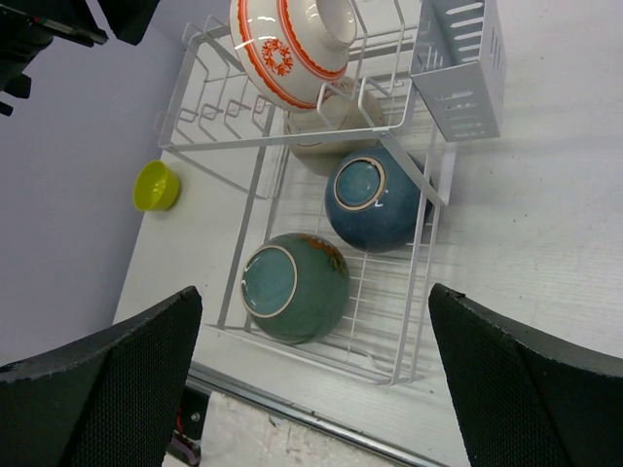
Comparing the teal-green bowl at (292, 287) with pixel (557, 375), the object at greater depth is the teal-green bowl at (292, 287).
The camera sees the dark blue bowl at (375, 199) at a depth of 435 mm.
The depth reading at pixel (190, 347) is 137 mm.
